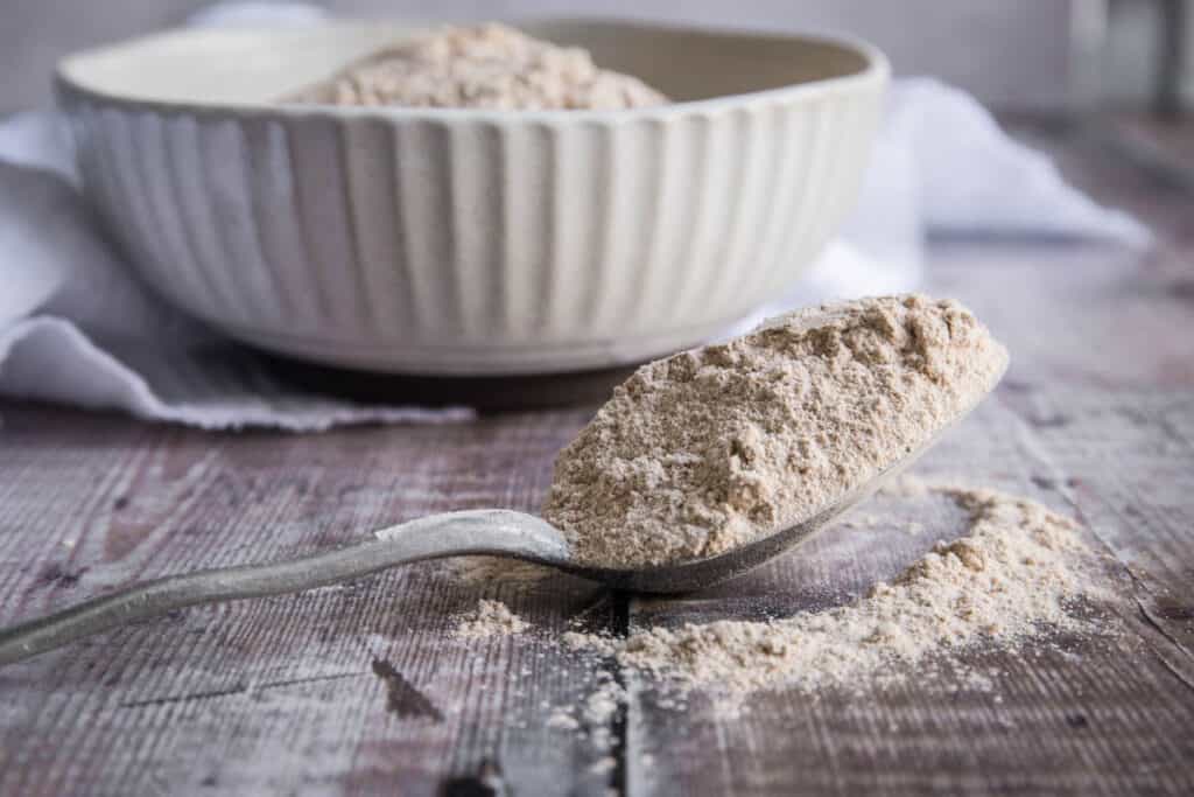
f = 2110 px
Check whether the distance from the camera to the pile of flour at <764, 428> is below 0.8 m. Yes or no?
Yes
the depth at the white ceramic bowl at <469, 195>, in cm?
36.3 cm
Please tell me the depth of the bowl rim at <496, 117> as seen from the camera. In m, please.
0.358 m
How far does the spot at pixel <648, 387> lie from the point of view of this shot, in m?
0.327 m
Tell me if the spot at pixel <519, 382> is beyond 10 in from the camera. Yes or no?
Yes
